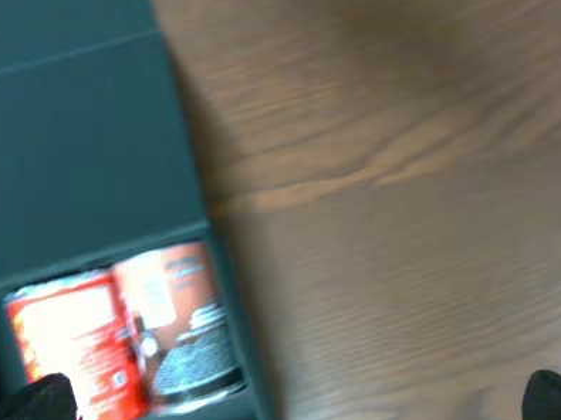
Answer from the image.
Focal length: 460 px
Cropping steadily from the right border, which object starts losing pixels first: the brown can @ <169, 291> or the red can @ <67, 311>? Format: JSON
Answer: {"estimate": "the brown can"}
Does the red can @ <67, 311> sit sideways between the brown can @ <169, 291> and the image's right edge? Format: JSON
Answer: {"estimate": "no"}
